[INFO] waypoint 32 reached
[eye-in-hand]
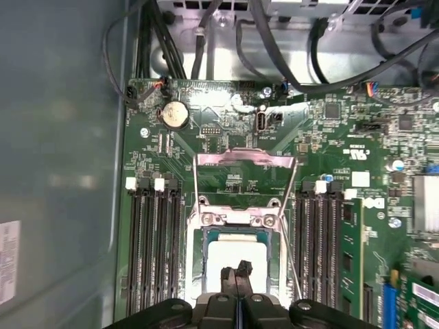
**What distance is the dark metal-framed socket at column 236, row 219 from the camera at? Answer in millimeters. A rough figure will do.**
That's 204 mm.

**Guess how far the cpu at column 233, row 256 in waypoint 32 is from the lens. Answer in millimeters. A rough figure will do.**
Roughly 197 mm.

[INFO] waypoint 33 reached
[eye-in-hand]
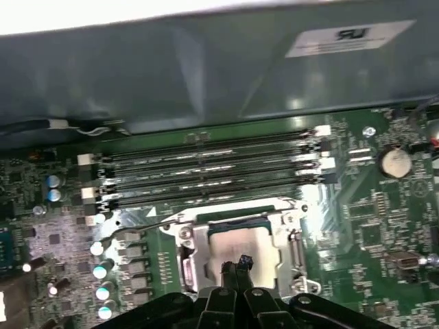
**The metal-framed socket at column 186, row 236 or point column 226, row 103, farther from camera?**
It would be the metal-framed socket at column 186, row 236.

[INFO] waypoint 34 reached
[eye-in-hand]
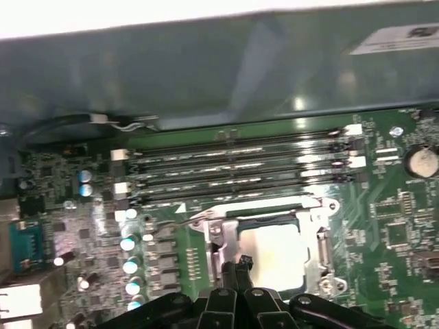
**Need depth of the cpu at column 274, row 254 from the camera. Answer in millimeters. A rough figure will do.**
Estimated at 179 mm.

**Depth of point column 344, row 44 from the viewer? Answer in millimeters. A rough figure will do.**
Somewhere near 79 mm.

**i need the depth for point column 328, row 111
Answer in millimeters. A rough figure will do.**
Roughly 184 mm from the viewpoint.

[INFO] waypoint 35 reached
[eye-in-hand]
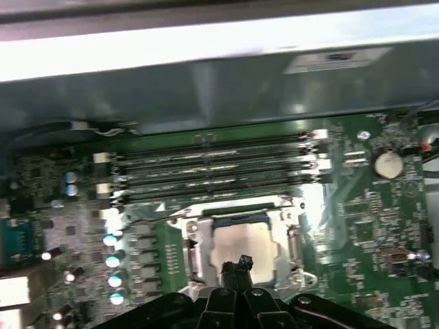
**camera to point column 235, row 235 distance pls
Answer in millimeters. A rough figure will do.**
Roughly 192 mm.

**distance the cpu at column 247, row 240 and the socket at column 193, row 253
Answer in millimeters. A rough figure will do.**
Approximately 39 mm.

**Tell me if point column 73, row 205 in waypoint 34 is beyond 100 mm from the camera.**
Yes

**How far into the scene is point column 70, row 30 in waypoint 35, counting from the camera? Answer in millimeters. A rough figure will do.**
Estimated at 49 mm.

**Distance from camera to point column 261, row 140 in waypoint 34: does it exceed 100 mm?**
Yes

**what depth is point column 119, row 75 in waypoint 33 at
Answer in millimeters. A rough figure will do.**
Somewhere near 89 mm.

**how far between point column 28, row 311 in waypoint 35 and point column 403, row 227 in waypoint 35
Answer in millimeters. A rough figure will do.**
About 271 mm apart.

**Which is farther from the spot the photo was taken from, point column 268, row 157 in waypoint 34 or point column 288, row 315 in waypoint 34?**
Point column 268, row 157 in waypoint 34, by depth.

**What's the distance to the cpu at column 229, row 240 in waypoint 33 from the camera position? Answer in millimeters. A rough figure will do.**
Around 177 mm.

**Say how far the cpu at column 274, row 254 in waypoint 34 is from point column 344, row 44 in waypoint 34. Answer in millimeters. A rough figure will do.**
I get 137 mm.

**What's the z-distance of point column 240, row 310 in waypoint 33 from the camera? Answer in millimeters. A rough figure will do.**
I'd estimate 108 mm.

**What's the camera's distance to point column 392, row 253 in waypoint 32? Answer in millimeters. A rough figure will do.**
The depth is 207 mm.

